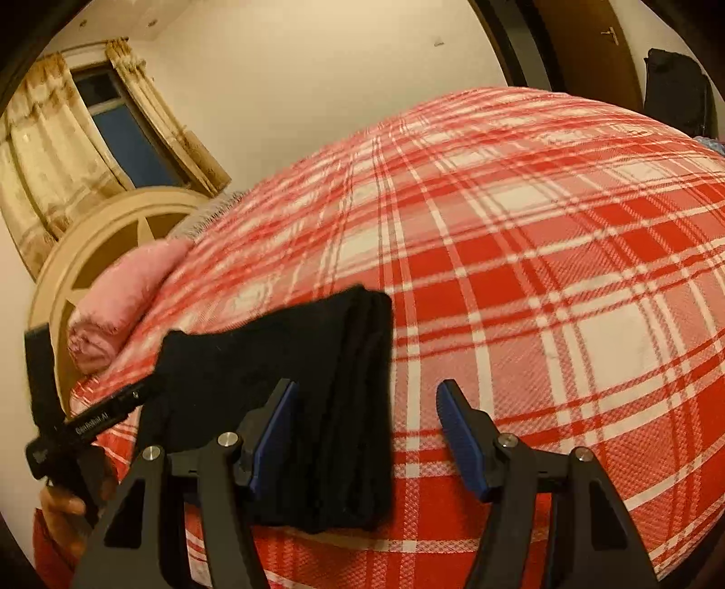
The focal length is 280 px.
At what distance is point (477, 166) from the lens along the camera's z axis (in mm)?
307

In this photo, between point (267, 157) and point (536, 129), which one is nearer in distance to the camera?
point (536, 129)

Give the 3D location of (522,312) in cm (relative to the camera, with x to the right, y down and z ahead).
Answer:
(9.3, 0.1, 14.6)

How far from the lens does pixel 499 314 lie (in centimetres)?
15.4

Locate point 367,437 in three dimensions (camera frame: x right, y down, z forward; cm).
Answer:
(0.1, 6.2, 12.7)

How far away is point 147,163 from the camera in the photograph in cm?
126.6

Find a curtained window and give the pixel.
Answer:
(127, 135)

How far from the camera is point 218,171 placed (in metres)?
1.647

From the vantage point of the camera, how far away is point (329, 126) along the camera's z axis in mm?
1747

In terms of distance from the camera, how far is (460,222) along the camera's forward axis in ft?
0.765

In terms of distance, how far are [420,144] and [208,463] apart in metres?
0.576

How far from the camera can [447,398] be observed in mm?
106

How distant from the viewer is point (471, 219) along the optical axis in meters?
0.228

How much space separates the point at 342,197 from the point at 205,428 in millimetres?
410

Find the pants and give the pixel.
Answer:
(316, 362)

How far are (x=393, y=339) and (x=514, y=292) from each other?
0.277 feet

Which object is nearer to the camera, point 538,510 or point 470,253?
point 538,510

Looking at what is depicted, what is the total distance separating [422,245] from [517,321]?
0.115 m

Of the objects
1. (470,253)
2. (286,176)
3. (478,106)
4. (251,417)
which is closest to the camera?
(251,417)
